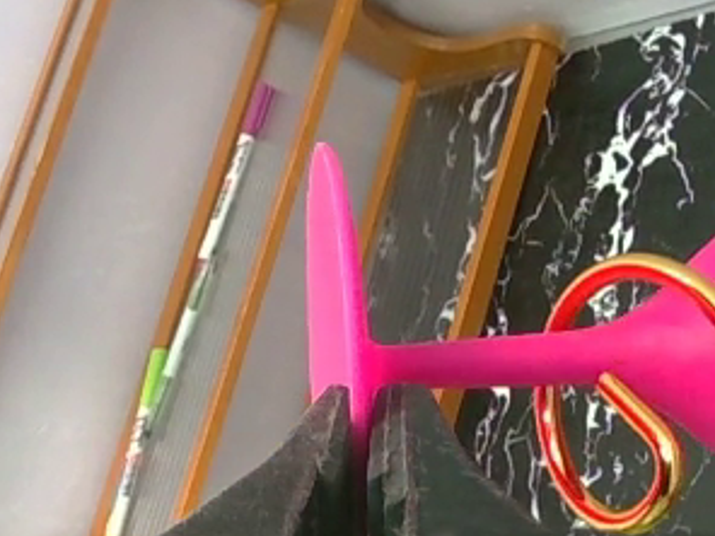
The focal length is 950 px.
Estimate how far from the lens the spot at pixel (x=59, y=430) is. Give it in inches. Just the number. 27
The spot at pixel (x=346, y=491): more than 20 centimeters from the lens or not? No.
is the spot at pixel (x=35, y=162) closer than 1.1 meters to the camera Yes.
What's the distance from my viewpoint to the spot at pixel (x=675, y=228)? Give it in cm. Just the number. 52
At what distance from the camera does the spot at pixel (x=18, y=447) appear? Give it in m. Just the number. 0.66
